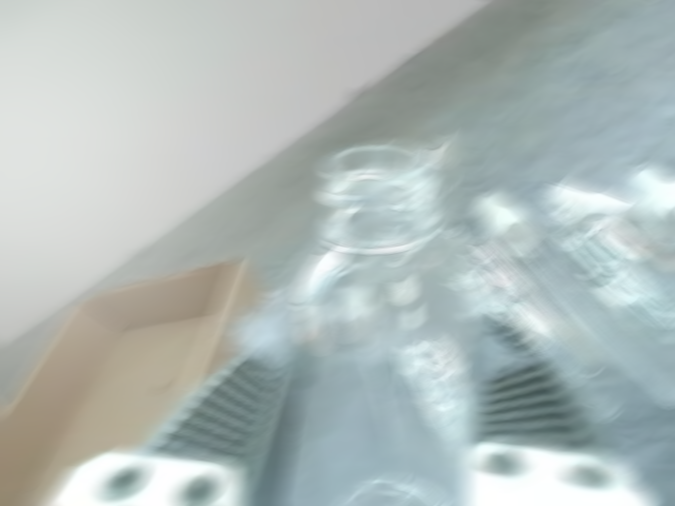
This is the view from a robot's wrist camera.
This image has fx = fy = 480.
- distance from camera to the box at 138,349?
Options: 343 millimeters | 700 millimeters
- 343 millimeters
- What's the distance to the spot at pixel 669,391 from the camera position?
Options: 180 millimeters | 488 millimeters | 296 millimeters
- 180 millimeters
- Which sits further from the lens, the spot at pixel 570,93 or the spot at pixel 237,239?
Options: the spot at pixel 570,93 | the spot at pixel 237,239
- the spot at pixel 237,239
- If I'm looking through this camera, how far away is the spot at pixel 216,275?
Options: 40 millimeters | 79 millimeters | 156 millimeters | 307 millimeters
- 307 millimeters
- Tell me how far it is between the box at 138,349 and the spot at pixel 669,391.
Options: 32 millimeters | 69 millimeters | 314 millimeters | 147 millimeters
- 314 millimeters
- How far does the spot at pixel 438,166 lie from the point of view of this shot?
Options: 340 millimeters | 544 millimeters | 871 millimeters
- 340 millimeters
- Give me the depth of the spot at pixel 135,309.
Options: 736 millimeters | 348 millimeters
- 348 millimeters
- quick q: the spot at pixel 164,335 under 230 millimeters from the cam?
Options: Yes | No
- No
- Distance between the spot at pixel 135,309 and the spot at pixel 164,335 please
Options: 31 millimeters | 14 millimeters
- 31 millimeters
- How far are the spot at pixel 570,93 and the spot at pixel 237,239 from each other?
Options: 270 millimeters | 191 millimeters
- 270 millimeters
